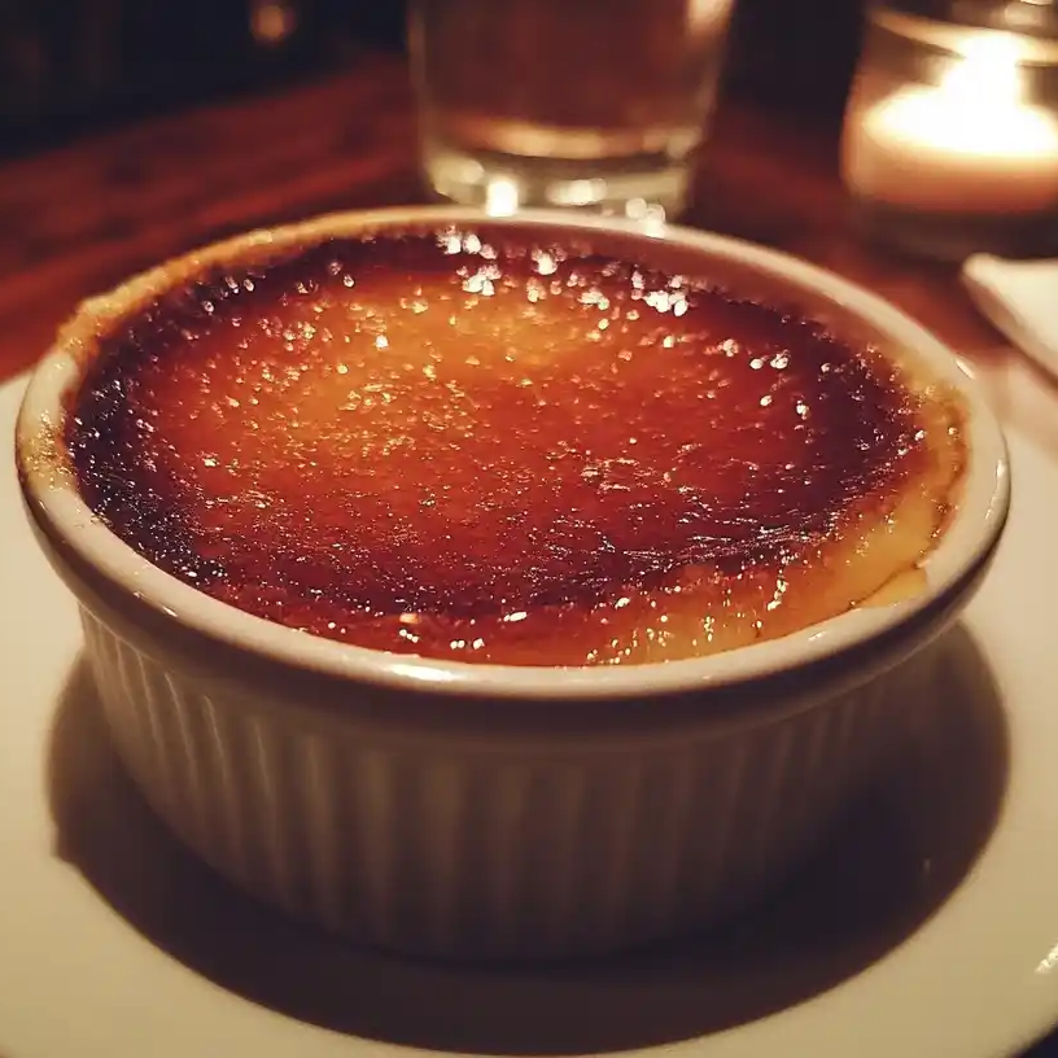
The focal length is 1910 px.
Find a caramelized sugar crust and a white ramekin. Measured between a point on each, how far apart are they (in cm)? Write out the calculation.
Caramelized sugar crust: pixel (512, 450), depth ≈ 21.7 cm
White ramekin: pixel (502, 744), depth ≈ 17.4 cm
Difference across the image ≈ 2.9 cm
Depth difference = 21.7 − 17.4 = 4.3 cm
Distance = √(difference across the image² + depth difference²) = √(2.9² + 4.3²) = 5.2 cm
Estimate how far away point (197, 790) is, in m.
0.194
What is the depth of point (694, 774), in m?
0.185
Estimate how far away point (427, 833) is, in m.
0.185
